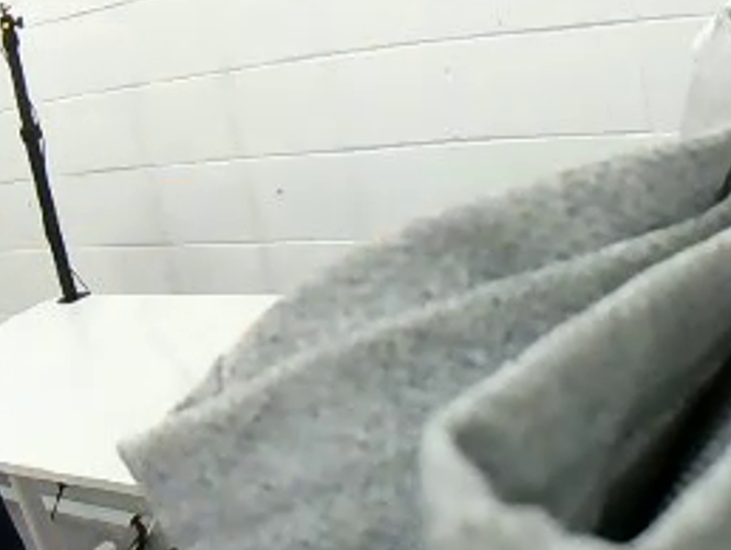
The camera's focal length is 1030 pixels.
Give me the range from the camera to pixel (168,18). 2.01 m
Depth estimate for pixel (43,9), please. 2.16 m
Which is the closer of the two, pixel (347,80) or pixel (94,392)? pixel (94,392)
